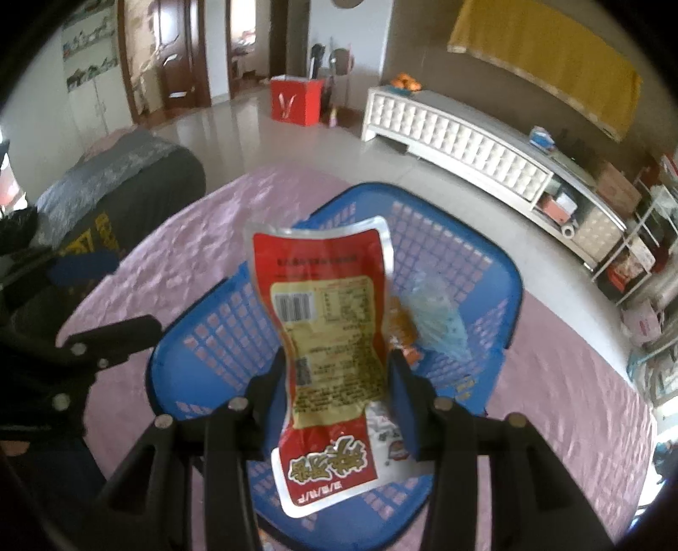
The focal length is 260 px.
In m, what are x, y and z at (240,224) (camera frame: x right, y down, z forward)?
(-0.147, -0.091, 0.355)

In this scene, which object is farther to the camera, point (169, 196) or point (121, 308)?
point (169, 196)

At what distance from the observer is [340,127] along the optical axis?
1515mm

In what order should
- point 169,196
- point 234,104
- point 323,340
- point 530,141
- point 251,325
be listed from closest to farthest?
1. point 323,340
2. point 251,325
3. point 169,196
4. point 530,141
5. point 234,104

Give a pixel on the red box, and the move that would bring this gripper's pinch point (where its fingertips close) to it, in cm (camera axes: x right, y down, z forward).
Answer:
[297, 102], offset (-28.0, -123.1, 123.2)

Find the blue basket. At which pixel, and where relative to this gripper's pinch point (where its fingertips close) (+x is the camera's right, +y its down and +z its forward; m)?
[504,297], offset (0.132, -0.028, 0.051)

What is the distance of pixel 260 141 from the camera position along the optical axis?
4.502 ft

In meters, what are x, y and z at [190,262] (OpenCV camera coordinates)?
(-0.203, -0.032, 0.311)

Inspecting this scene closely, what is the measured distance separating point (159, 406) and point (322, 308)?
0.110 m

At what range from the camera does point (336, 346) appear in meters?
0.121

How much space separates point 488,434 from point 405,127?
1505 millimetres

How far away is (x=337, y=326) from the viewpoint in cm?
12.4

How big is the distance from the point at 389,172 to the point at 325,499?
1.348 m

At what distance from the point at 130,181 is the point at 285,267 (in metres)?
0.629

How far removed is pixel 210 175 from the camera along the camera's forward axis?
117.0 cm

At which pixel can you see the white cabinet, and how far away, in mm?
(458, 136), 1066 mm

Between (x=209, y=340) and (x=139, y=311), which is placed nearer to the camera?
(x=209, y=340)

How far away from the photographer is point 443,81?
3.629 ft

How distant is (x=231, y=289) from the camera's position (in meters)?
0.163

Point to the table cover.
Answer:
[564,382]

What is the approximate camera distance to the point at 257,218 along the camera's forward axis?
1.194 ft
